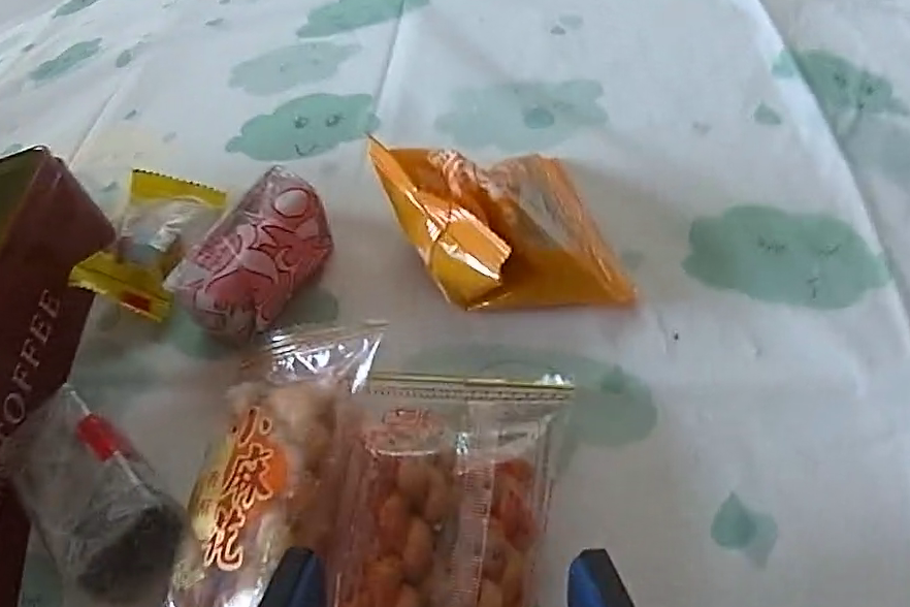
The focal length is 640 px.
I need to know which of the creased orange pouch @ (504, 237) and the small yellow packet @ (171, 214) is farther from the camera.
small yellow packet

